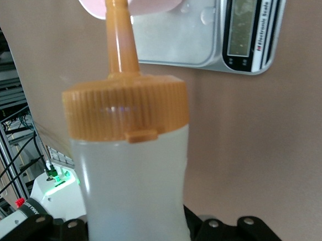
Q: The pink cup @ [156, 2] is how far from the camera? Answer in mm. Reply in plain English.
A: I'd say 181 mm.
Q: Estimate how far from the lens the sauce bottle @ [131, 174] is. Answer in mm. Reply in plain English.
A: 79 mm from the camera.
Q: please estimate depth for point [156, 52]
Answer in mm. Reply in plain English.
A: Its depth is about 258 mm.
